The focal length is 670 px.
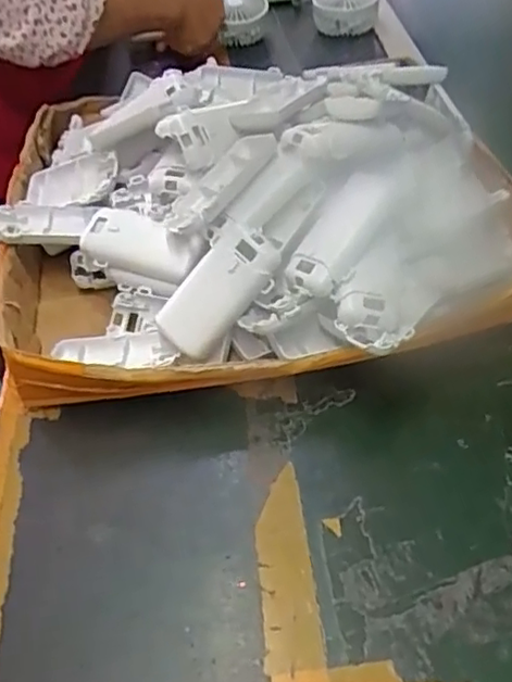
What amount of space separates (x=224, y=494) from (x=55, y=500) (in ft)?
0.344

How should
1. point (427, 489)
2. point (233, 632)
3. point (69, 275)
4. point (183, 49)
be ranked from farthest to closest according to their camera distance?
point (183, 49)
point (69, 275)
point (427, 489)
point (233, 632)

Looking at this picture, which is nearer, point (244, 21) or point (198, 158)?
point (198, 158)

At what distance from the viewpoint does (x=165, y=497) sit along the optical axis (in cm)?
42.4

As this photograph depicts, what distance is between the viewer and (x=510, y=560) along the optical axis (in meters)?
0.383

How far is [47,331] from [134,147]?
16.4 centimetres

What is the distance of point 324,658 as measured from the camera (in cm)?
35.4

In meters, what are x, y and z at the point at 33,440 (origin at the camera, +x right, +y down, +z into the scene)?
(-0.150, 0.067, 0.459)

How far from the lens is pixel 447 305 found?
441mm

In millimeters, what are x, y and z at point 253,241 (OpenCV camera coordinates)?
(-1, -66, 443)

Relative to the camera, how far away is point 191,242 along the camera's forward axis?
0.480m

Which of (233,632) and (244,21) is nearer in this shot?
(233,632)

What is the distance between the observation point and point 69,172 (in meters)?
0.558

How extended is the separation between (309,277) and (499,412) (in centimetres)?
15.9

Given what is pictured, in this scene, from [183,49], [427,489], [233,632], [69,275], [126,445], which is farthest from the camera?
[183,49]

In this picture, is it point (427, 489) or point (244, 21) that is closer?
point (427, 489)

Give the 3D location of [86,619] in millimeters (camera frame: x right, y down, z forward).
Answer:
(-92, 151, 372)

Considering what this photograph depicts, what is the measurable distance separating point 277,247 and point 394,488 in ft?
0.577

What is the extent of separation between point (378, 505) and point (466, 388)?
0.112 m

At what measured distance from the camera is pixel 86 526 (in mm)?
411

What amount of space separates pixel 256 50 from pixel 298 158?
507 millimetres

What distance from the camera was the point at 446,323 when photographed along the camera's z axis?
454mm

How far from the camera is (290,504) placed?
414 millimetres
